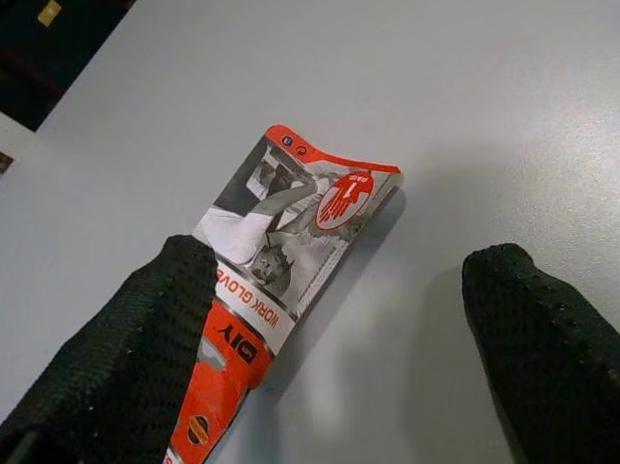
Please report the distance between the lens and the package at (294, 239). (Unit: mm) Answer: 131 mm
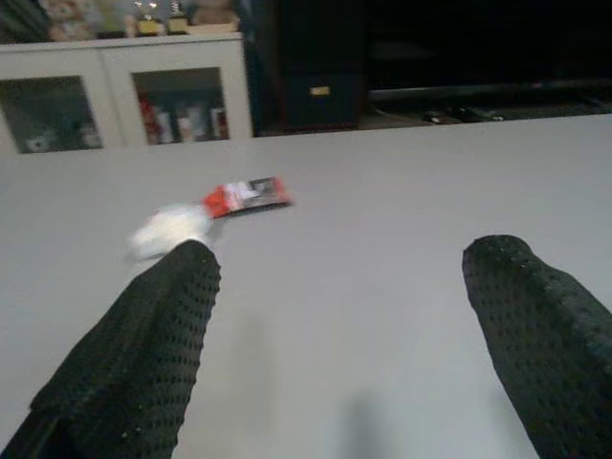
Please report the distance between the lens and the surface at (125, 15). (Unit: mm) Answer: 1154 mm
